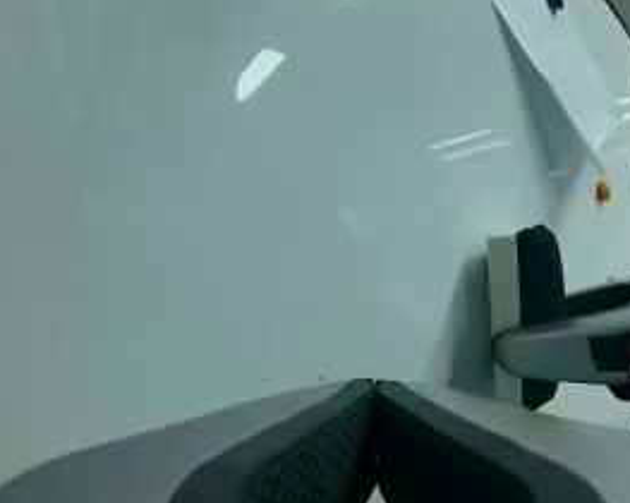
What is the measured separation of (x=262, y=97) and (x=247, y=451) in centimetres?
13.2

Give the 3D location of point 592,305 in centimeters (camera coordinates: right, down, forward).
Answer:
(18.3, 4.1, 20.1)

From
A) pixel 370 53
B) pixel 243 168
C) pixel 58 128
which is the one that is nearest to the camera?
pixel 58 128

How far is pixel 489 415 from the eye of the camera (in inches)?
3.23

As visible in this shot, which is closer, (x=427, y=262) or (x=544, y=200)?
(x=427, y=262)

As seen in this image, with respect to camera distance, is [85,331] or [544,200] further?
[544,200]

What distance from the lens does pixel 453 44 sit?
0.208 meters

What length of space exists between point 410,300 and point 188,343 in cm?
11.4

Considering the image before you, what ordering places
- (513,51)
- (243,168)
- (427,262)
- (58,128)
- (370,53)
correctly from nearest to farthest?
1. (58,128)
2. (243,168)
3. (370,53)
4. (427,262)
5. (513,51)

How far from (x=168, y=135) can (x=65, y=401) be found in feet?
0.342

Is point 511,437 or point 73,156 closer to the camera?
point 511,437

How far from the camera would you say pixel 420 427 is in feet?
0.281

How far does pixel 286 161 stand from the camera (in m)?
0.156

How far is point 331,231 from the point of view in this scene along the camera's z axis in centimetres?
16.8

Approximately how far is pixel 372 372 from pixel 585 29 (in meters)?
0.506

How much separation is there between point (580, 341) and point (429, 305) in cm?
8.4

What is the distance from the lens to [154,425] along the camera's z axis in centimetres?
13.4

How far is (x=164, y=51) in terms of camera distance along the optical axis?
0.128 metres

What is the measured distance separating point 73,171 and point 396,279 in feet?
0.499

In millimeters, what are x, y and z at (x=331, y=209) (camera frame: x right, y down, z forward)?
(8, -19, 167)

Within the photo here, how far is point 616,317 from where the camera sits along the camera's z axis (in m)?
0.149

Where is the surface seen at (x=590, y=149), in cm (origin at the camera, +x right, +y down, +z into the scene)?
(23.5, -8.4, 24.8)

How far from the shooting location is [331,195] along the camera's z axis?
0.167m
